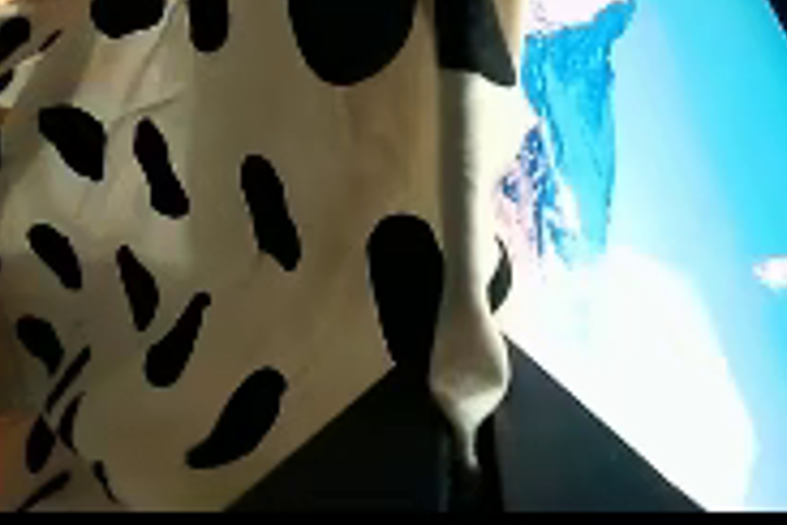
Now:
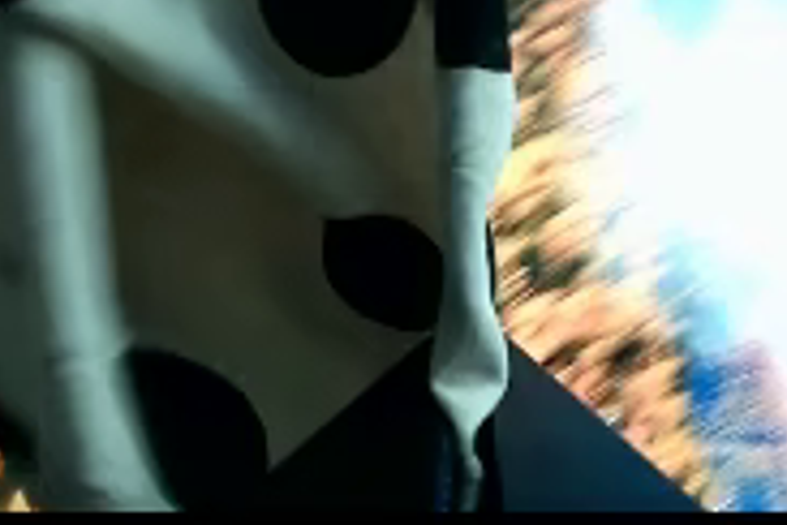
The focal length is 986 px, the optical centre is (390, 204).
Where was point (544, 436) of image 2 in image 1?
on the gripper
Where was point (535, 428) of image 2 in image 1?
on the gripper
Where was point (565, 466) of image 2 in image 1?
on the gripper
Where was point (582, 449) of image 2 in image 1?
on the gripper
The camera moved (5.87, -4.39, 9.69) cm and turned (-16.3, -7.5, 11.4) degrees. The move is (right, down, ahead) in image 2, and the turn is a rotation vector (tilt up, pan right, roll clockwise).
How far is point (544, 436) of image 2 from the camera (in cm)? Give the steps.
In image 1: it moves with the camera, so can't triangulate
Depth by eye ≈ 12.1 cm
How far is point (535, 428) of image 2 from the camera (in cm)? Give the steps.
In image 1: it moves with the camera, so can't triangulate
Depth by eye ≈ 12.3 cm
